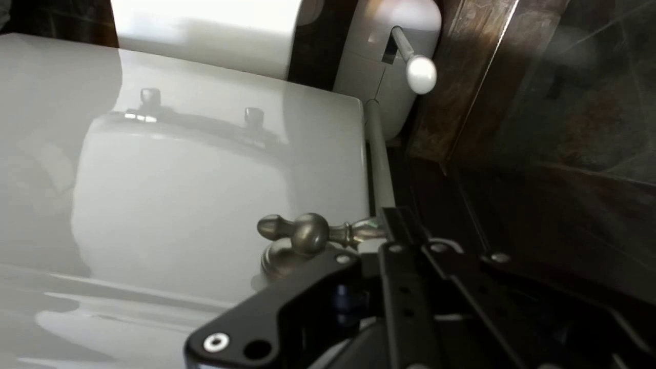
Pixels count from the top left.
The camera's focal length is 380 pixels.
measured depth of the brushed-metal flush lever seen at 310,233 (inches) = 6.8
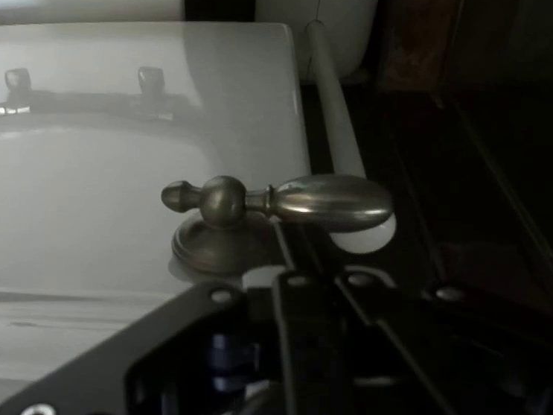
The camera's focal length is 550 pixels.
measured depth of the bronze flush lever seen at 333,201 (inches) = 8.1
